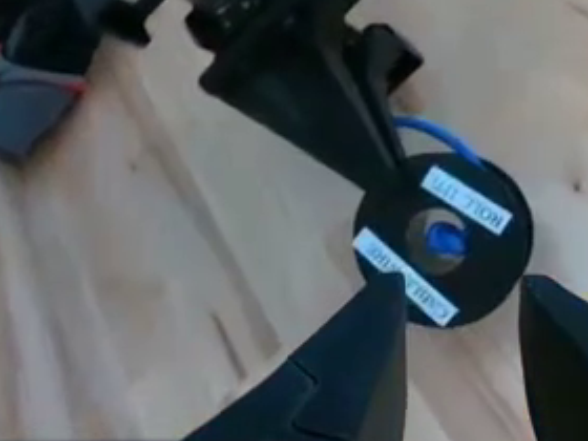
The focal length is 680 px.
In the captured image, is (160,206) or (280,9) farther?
(160,206)

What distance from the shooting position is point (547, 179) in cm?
29.6

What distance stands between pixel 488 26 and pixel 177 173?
205mm

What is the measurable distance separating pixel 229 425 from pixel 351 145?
207mm

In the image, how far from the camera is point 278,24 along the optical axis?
0.25 metres

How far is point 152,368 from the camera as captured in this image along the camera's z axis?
38.0 cm

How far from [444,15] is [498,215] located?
0.17m

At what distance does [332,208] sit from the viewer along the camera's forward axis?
1.167ft

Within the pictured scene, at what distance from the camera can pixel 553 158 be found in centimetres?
29.8

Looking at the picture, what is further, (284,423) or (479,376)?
(479,376)

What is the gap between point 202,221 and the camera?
0.40m

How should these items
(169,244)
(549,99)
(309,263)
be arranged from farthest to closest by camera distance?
(169,244)
(309,263)
(549,99)

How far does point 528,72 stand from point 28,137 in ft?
1.15

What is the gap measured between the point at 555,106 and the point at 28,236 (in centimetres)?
35.1

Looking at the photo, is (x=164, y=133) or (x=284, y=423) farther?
(x=164, y=133)

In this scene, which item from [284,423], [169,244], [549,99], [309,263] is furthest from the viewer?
[169,244]

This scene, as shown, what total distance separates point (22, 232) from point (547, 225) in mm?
353

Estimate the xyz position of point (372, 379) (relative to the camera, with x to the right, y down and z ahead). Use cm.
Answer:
(0.8, 1.6, 7.0)

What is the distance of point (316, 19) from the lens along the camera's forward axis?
25.2 centimetres

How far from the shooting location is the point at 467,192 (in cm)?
24.8

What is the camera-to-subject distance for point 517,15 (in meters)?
0.34

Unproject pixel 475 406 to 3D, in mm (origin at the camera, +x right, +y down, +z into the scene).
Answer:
(76, 77, 277)

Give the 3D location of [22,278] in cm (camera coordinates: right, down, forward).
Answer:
(-17.1, 3.6, 46.9)
